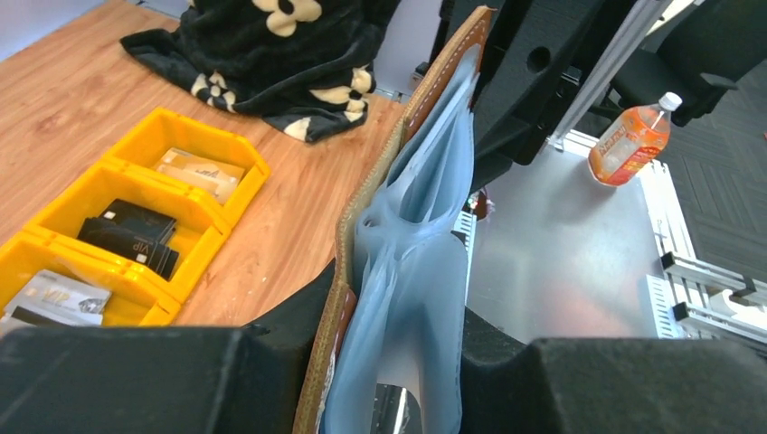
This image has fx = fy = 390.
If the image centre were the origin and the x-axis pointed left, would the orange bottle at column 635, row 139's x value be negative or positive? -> Negative
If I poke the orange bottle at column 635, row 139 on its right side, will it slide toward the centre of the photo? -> Yes
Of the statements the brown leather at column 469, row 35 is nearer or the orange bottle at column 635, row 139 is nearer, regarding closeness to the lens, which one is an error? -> The orange bottle is nearer
